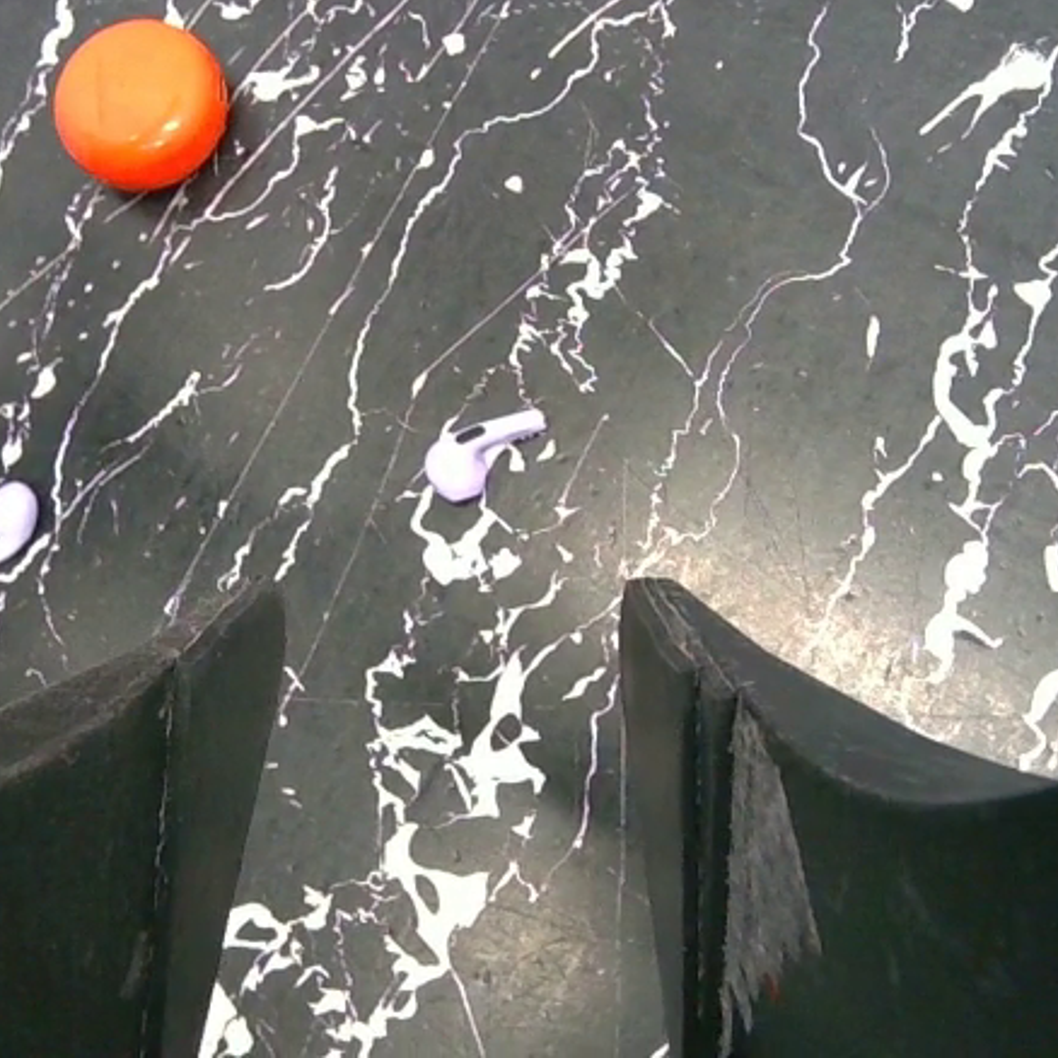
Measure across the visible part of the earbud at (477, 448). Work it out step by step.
True span ≈ 2.6 cm
Edges: (436, 491), (508, 417)
Span in the image = √((508 - 436)² + (491 - 417)²) = 103 px
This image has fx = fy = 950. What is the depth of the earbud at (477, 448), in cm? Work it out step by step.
Distance from the camera = focal length · true span / span in the image = 950 · 2.6 / 103 = 24.0 cm
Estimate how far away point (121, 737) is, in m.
0.08
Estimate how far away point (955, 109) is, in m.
0.24
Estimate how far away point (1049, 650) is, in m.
0.21
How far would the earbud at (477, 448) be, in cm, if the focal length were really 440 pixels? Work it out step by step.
Distance from the camera = focal length · true span / span in the image = 440 · 2.6 / 103 = 11.1 cm
